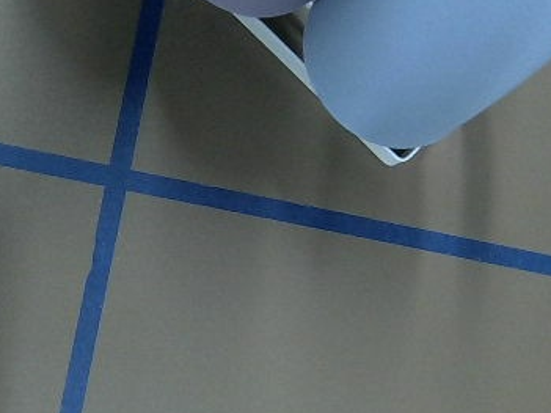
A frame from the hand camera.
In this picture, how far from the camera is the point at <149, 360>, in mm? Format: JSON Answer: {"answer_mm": 333}
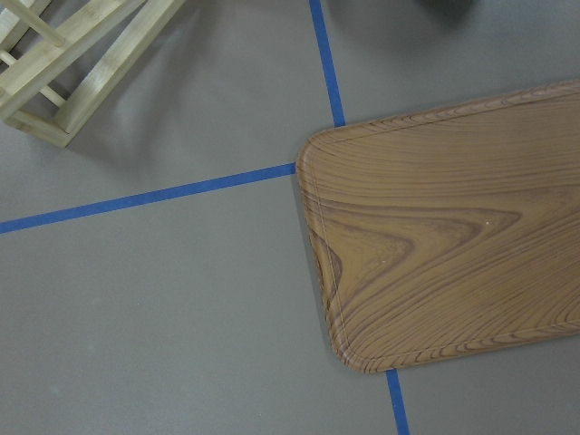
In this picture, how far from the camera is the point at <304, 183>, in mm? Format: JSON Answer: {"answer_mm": 365}
